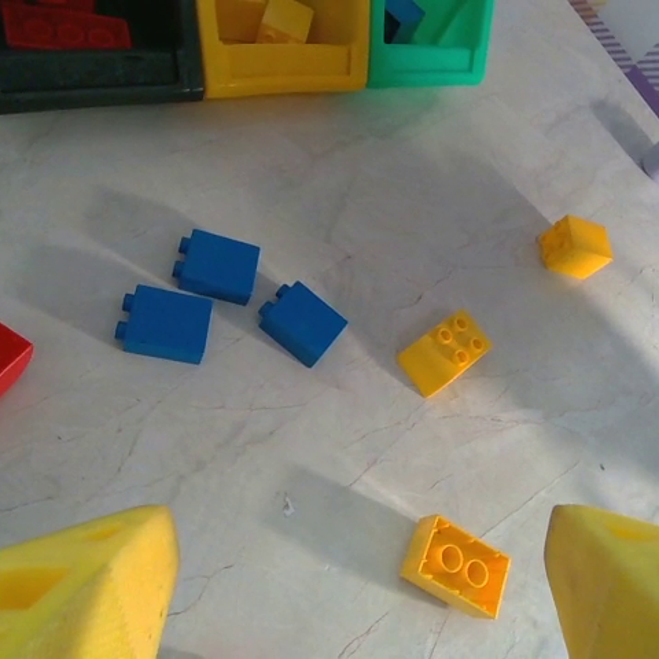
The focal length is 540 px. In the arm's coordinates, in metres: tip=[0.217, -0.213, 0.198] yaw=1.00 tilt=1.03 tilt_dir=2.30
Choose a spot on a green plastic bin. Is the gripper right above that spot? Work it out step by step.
Green plastic bin: at (445, 54)
Going straight down, the gripper lands at: (195, 595)
Error right in the picture ≈ 0.126 m
Error up in the picture ≈ 0.376 m
Picture right, in the arm's axes = (cos(yaw), sin(yaw)) = (cos(1.00), sin(1.00)) = (0.540, 0.841)
Picture up, in the arm's axes = (-sin(yaw), cos(yaw)) = (-0.841, 0.540)
Move = error right · picture right + error up · picture up = 0.126 · (0.540, 0.841) + 0.376 · (-0.841, 0.540) = (-0.248, 0.309) m
Target = tip + move = (0.217, -0.213) + (-0.248, 0.309) = (-0.031, 0.096) m
Distance to move = √((-0.248)² + 0.309²) = 0.396 m
Lined up (within 0.02 m)? 0.396 ≥ 0.02, so no
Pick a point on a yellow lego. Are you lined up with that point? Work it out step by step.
Yellow lego: at (449, 562)
Going straight down, the gripper lands at: (195, 595)
Error right in the picture ≈ 0.121 m
Error up in the picture ≈ 0.017 m
Picture right, in the arm's axes = (cos(yaw), sin(yaw)) = (cos(1.00), sin(1.00)) = (0.540, 0.841)
Picture up, in the arm's axes = (-sin(yaw), cos(yaw)) = (-0.841, 0.540)
Move = error right · picture right + error up · picture up = 0.121 · (0.540, 0.841) + 0.017 · (-0.841, 0.540) = (0.051, 0.111) m
Target = tip + move = (0.217, -0.213) + (0.051, 0.111) = (0.268, -0.102) m
Distance to move = √(0.051² + 0.111²) = 0.122 m
Lined up (within 0.02 m)? 0.122 ≥ 0.02, so no
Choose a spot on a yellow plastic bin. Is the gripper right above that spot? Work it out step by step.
Yellow plastic bin: at (330, 62)
Going straight down, the gripper lands at: (195, 595)
Error right in the picture ≈ 0.034 m
Error up in the picture ≈ 0.320 m
Picture right, in the arm's axes = (cos(yaw), sin(yaw)) = (cos(1.00), sin(1.00)) = (0.540, 0.841)
Picture up, in the arm's axes = (-sin(yaw), cos(yaw)) = (-0.841, 0.540)
Move = error right · picture right + error up · picture up = 0.034 · (0.540, 0.841) + 0.320 · (-0.841, 0.540) = (-0.251, 0.201) m
Target = tip + move = (0.217, -0.213) + (-0.251, 0.201) = (-0.034, -0.012) m
Distance to move = √((-0.251)² + 0.201²) = 0.322 m
Lined up (within 0.02 m)? 0.322 ≥ 0.02, so no
